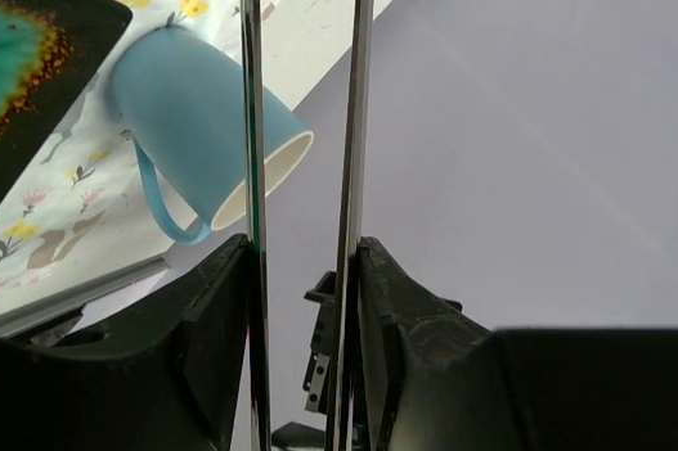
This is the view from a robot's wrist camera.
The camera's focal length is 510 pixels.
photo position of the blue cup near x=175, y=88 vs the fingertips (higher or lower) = higher
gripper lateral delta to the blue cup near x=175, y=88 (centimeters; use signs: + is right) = -7.6
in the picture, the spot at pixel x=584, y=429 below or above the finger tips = below
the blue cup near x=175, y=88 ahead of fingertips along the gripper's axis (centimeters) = 13.6
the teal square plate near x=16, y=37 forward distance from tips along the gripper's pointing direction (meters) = 0.087
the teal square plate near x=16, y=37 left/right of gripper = left
